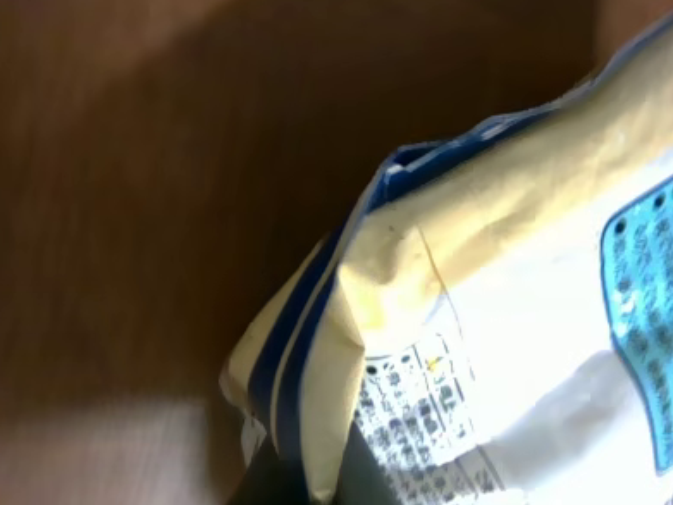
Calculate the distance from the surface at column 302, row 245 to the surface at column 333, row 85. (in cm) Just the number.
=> 2.9
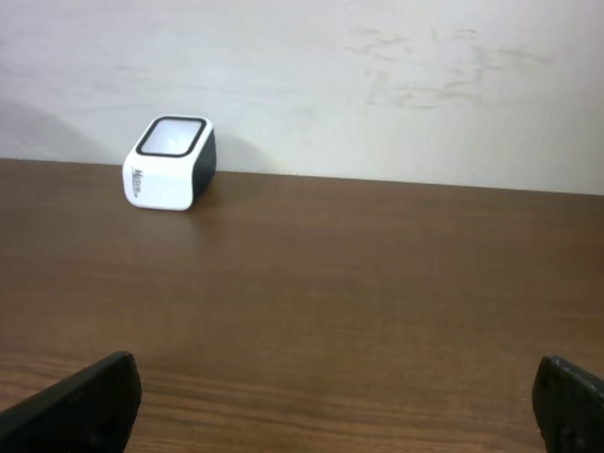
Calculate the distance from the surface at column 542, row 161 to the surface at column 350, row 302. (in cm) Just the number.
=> 40.7
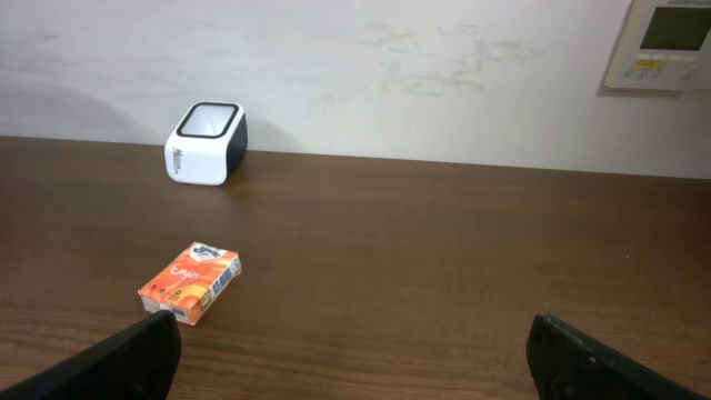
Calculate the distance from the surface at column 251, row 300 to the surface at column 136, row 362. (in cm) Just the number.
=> 26.3
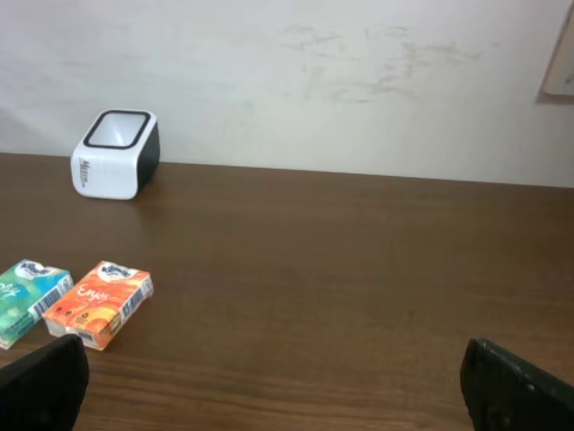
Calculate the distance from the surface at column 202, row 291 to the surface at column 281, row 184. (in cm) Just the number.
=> 25.4
